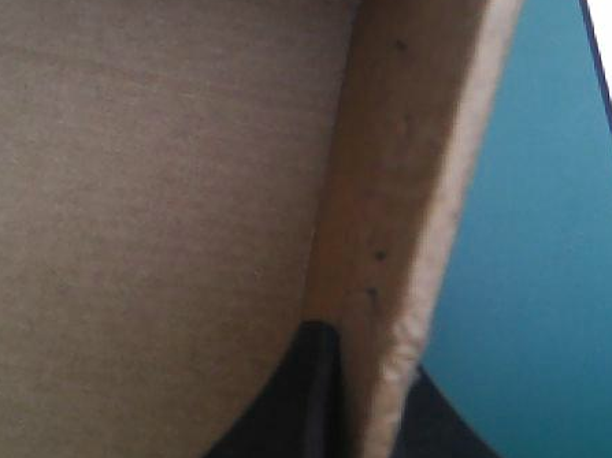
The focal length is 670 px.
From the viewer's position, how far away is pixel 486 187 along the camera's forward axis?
0.184m

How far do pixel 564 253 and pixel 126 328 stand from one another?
118 millimetres

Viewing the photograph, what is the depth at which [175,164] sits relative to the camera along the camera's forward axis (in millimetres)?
163

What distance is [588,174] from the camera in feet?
0.611

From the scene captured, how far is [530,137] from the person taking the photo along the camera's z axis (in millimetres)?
184

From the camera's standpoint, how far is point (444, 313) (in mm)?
185

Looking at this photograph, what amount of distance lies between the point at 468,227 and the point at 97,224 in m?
0.096

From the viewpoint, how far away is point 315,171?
0.537 ft

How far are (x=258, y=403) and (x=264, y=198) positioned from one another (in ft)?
0.261

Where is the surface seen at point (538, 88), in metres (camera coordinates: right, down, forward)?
(0.065, -0.039, 0.183)

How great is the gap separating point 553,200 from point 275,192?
0.079 meters

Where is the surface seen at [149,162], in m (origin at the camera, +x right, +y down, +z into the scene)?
(-0.037, -0.016, 0.163)

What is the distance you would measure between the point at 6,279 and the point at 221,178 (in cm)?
5.6

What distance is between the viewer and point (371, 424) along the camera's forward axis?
0.085m

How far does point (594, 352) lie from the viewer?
0.190 meters

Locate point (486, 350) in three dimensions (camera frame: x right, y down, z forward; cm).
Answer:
(5.0, 3.4, 18.7)

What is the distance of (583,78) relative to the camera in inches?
7.26

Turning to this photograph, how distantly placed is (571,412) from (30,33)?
6.74 inches
